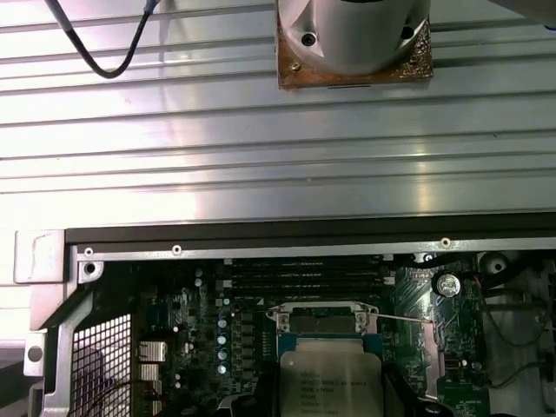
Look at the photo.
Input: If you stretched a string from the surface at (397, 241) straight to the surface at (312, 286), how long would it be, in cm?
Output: 15.7
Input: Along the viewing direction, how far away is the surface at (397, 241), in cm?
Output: 17.3
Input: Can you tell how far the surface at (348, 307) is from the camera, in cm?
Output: 31.6
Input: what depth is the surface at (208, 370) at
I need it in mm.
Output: 316
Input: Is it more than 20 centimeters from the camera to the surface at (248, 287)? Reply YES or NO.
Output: YES
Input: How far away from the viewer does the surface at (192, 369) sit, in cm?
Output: 31.7
